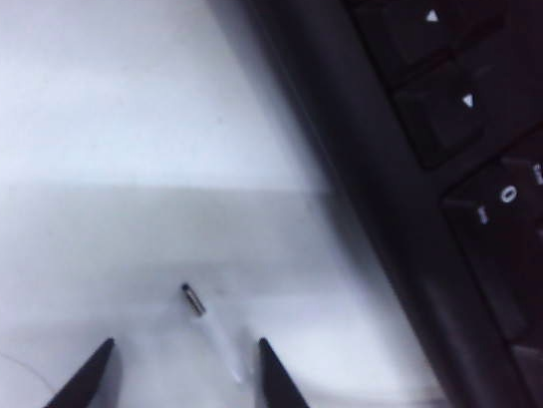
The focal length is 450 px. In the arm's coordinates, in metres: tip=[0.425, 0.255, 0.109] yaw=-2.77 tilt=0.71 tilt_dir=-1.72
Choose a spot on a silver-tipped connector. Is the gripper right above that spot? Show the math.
Silver-tipped connector: pixel (192, 299)
Going straight down, the gripper lands at: (172, 327)
Gap right in the image: about 0.005 m
Gap up in the image: about 0.005 m
Image right, in the arm's axes = (cos(yaw), sin(yaw)) = (cos(-2.77), sin(-2.77)) = (-0.932, -0.363)
Image up, in the arm's axes = (-sin(yaw), cos(yaw)) = (0.363, -0.932)
Move = gap right * image right + gap up * image up = 0.005 * (-0.932, -0.363) + 0.005 * (0.363, -0.932) = (-0.003, -0.006) m
Target = tip + move = (0.425, 0.255) + (-0.003, -0.006) = (0.422, 0.249) m
Length of the move = sqrt((-0.003)^2 + (-0.006)^2) = 0.007 m
Lined up (within 0.02 m)? 0.007 < 0.02, so yes
